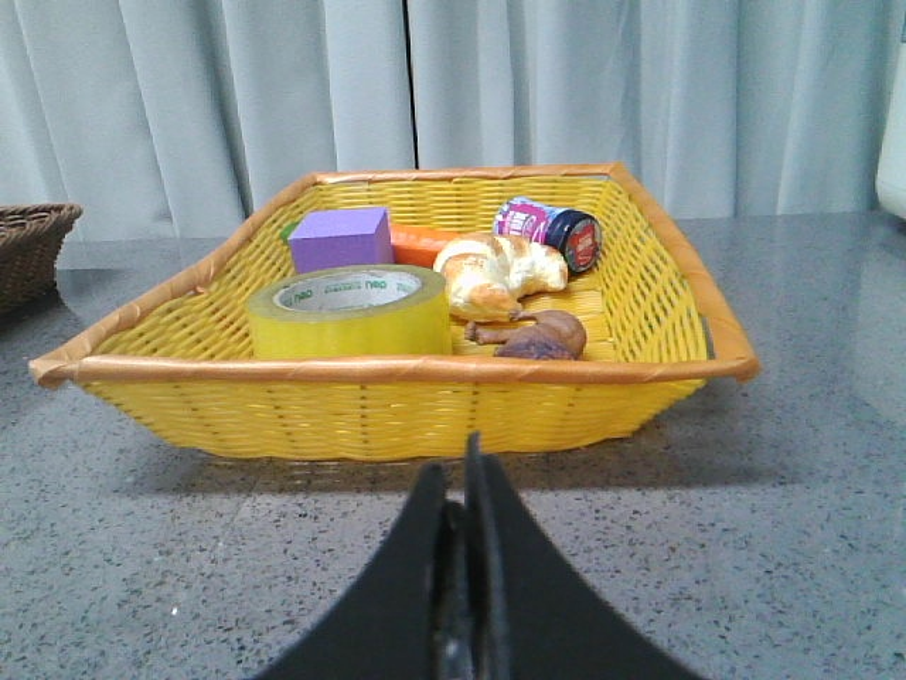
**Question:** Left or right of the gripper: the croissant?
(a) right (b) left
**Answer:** a

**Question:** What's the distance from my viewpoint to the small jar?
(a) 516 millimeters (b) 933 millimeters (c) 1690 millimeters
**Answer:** a

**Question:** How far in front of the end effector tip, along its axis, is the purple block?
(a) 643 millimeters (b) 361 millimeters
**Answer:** b

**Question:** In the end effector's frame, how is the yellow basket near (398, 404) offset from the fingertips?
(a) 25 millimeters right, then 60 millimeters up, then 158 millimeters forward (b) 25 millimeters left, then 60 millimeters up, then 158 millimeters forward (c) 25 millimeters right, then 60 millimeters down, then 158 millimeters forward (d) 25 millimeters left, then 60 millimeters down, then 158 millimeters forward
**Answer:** d

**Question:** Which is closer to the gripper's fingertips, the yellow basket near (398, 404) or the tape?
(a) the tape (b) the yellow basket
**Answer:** b

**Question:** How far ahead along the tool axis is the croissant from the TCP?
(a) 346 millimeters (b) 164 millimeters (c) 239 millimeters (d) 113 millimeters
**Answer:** a

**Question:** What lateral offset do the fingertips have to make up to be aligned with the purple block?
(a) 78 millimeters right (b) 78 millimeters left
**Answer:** b

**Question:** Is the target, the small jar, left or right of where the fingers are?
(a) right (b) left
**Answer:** a

